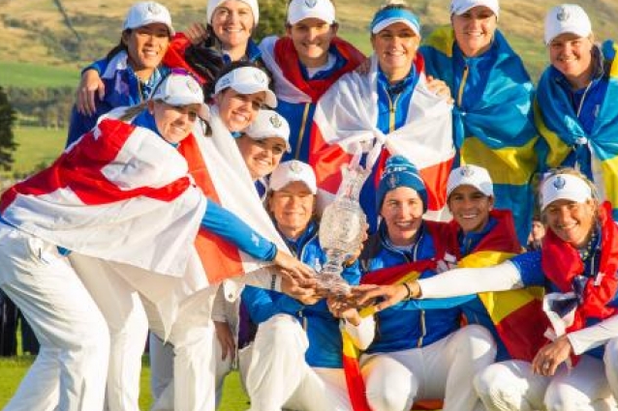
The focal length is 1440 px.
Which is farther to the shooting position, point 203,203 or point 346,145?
point 346,145

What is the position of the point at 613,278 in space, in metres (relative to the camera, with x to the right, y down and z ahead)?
(1.63, 0.39, 7.66)

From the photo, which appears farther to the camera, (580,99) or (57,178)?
(580,99)

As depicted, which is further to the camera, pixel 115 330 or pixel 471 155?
pixel 471 155

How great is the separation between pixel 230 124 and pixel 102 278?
123cm

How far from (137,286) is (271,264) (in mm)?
714

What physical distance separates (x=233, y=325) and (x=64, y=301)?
1390 millimetres

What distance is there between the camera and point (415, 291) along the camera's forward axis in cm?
782

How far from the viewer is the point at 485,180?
814 cm

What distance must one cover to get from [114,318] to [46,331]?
0.44 m

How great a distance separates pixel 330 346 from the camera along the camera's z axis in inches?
322

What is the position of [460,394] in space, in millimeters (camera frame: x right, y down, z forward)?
(831, 1036, 7860)

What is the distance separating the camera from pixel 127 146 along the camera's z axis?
699 centimetres

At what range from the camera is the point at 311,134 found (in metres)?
9.13

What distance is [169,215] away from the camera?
7181 mm

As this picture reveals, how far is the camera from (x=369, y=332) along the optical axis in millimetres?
8015

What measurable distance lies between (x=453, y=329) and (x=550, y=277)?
73cm

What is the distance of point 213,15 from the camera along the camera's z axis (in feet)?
30.2

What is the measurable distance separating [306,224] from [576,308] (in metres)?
1.63

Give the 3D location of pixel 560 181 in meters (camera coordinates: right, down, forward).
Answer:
(1.34, -0.13, 7.63)

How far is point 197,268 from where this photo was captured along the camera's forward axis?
7481 mm
